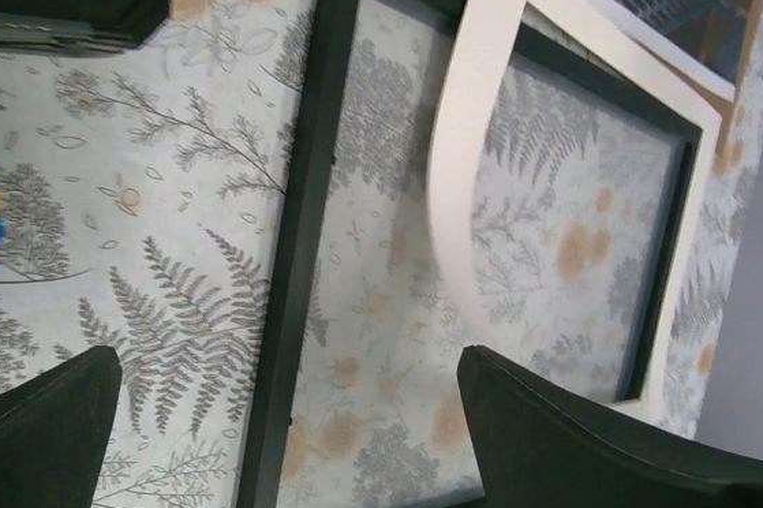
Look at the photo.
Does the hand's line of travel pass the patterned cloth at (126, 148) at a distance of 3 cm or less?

no

